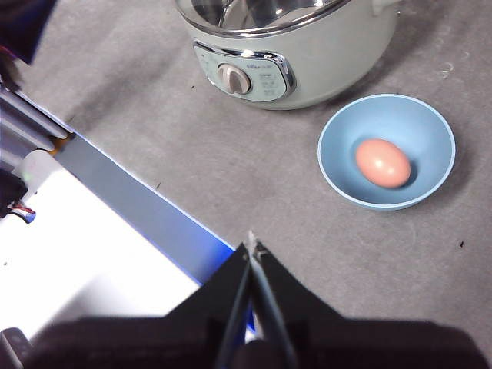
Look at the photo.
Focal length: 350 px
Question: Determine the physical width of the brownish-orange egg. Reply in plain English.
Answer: I'd put it at 5.8cm.

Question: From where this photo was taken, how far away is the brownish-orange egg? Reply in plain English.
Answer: Looks like 34.1cm.

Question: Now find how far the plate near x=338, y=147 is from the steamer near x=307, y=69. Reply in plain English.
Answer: I'd say 8.6cm.

